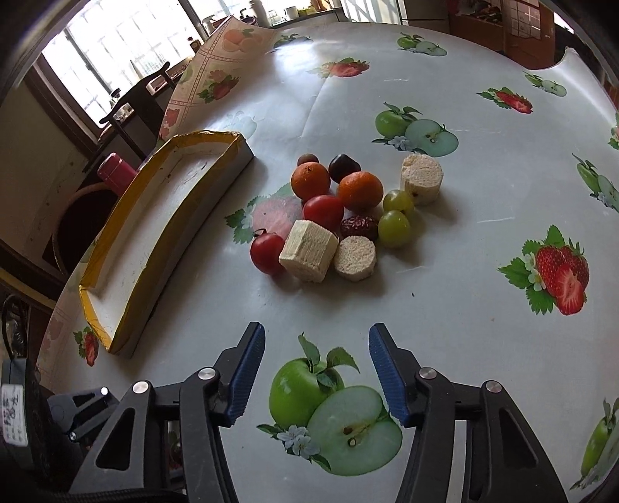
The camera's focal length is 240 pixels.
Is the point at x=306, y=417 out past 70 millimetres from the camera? yes
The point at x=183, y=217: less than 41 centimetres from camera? yes
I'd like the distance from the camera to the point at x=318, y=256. about 15.5 centimetres
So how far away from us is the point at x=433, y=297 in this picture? about 14.2 centimetres
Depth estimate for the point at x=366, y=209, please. about 18.3 centimetres
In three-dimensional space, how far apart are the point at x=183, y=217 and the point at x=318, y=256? about 15.7 centimetres
